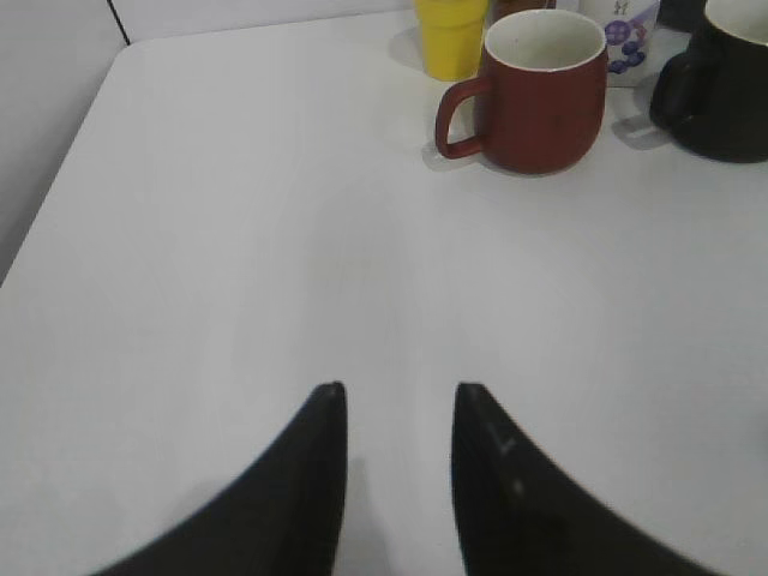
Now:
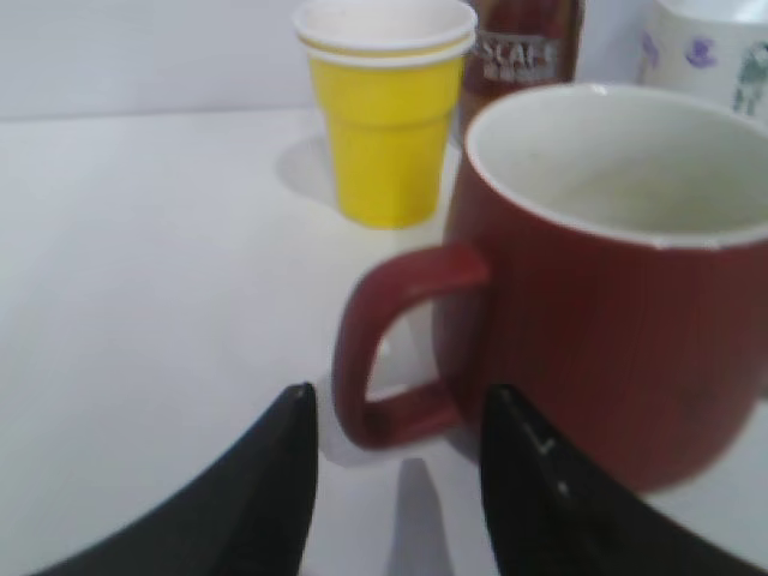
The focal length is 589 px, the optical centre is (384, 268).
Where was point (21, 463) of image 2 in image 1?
[316, 176]
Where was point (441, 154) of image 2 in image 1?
[479, 38]
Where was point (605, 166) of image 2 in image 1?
[546, 43]
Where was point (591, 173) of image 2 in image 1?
[540, 47]
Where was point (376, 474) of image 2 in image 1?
[451, 174]
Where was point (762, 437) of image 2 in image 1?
[607, 155]
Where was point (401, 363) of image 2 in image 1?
[460, 138]
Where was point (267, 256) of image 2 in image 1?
[393, 97]
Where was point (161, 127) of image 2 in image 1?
[317, 29]
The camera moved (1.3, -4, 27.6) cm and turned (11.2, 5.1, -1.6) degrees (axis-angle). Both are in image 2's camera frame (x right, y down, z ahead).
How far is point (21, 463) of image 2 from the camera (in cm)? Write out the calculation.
In image 1: (316, 176)
Lens distortion: small
With the camera's turn undone = (316, 176) rotated by (-11.2, -5.1, 1.6) degrees = (264, 289)
Shift in x = 264 − 21 = 243 px
Pixels from centre = 264 − 384 = -120 px
Depth = (focal length × move right − pixels from centre × move ahead) / shift = (589 × 1.3 − (-120) × 27.6) / 243 = (765.7 − (-3312)) / 243 = 4077.7 / 243 = 16.8 cm
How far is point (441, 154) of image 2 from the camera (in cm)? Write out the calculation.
In image 1: (479, 38)
Lens distortion: small
With the camera's turn undone = (479, 38) rotated by (-11.2, -5.1, 1.6) degrees = (426, 166)
Shift in x = 426 − 441 = -15 px
Pixels from centre = 426 − 384 = 42 px
Depth = (focal length × move right − pixels from centre × move ahead) / shift = (589 × 1.3 − 42 × 27.6) / (-15) = (765.7 − 1159.2) / (-15) = -393.5 / (-15) = 26.2 cm
